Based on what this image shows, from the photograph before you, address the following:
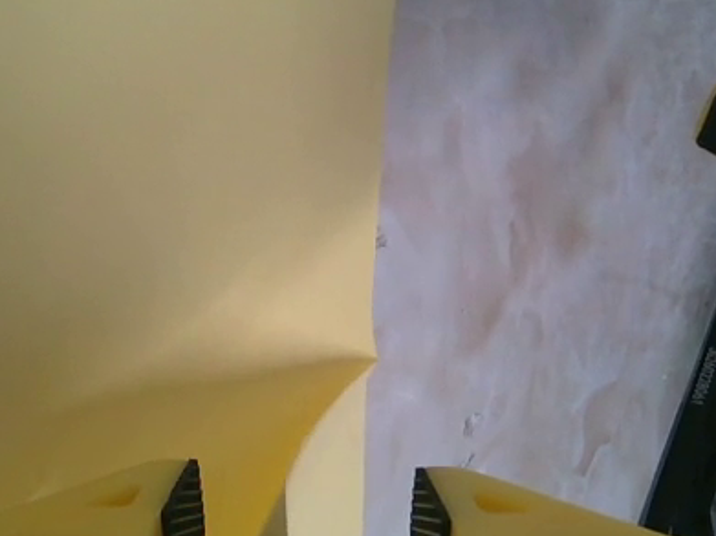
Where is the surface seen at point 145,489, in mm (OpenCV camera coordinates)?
(-24, 25, 81)

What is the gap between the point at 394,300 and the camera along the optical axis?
175 mm

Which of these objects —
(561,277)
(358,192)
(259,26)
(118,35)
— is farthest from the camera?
(561,277)

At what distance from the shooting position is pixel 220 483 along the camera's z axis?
0.437ft

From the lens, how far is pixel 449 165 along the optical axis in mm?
191

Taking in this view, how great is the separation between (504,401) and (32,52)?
169mm

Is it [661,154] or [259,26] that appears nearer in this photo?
[259,26]

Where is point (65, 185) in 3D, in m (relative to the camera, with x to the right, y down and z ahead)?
(-0.044, -0.012, 0.105)

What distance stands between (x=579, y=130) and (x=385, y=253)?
0.401 ft

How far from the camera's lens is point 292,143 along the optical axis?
14.4 centimetres

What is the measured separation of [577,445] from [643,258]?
9.5 centimetres

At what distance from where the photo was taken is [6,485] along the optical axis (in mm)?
100

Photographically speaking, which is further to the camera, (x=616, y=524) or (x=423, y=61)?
(x=423, y=61)

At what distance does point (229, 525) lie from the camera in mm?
136

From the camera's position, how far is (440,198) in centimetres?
18.8

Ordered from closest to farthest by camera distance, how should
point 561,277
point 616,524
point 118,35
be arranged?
point 616,524 → point 118,35 → point 561,277

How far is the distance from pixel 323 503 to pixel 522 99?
13.5cm

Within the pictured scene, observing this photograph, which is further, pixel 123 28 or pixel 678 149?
pixel 678 149

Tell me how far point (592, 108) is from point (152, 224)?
0.650 feet

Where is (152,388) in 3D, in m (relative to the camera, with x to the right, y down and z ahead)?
(-0.035, 0.020, 0.120)

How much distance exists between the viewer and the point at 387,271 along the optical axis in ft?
0.564

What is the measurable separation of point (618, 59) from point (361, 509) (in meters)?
0.207

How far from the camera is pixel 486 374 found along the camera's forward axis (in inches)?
8.39
